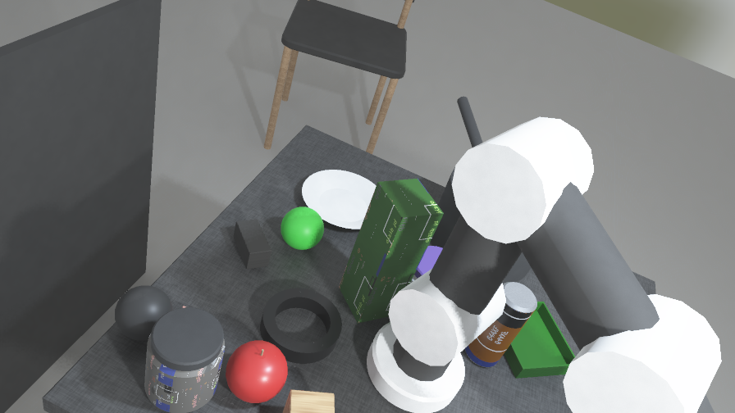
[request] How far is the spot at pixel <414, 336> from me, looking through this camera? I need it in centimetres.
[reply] 70 centimetres
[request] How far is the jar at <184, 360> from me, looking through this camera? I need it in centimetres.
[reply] 61 centimetres
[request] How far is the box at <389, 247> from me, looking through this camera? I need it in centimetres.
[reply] 75 centimetres
